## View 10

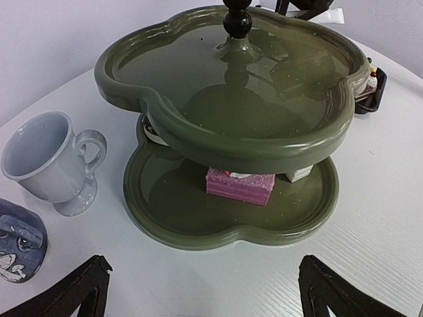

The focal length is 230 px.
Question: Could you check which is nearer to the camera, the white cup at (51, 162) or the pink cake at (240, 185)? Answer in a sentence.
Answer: The closer one is the white cup.

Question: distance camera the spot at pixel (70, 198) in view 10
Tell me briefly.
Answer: 208 millimeters.

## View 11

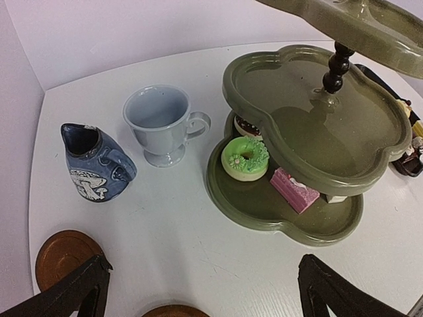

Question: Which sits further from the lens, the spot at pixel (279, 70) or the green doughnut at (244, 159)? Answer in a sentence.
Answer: The green doughnut at (244, 159) is deeper.

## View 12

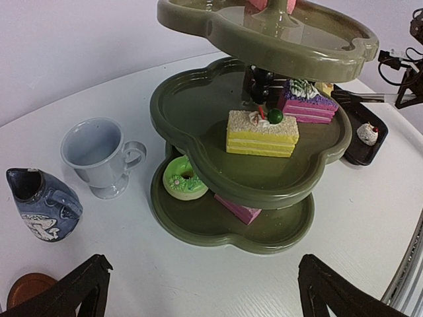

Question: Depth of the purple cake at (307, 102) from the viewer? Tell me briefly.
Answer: 231 millimeters, roughly.

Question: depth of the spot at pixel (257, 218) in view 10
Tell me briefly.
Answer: Somewhere near 223 millimeters.

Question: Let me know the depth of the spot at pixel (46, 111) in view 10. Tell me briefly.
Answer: Somewhere near 346 millimeters.

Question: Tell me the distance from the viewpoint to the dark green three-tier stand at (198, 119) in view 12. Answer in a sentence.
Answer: It's 244 millimeters away.

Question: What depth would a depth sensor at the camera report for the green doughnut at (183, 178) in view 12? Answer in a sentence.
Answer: The green doughnut at (183, 178) in view 12 sits about 311 millimeters away.

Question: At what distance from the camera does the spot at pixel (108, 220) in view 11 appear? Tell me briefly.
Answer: 280 millimeters, roughly.

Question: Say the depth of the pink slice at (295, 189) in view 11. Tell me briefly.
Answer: Close to 278 millimeters.

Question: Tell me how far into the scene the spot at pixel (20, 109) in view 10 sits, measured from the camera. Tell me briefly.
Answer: 363 millimeters from the camera.

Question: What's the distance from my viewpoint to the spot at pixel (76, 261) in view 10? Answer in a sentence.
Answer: The camera is 192 millimeters from the spot at pixel (76, 261) in view 10.

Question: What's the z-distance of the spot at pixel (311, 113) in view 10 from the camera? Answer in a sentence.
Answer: The depth is 134 millimeters.

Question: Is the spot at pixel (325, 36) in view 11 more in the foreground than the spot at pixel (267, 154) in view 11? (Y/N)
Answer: N

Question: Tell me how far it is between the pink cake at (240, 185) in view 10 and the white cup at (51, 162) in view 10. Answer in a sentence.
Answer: The distance is about 173 millimeters.

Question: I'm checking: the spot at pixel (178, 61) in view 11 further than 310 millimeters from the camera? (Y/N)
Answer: Y

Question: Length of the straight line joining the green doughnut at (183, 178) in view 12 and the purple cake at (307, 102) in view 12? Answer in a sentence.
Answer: They're about 189 millimeters apart.

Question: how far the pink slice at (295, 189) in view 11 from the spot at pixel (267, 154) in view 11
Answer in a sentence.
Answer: It's about 66 millimeters.

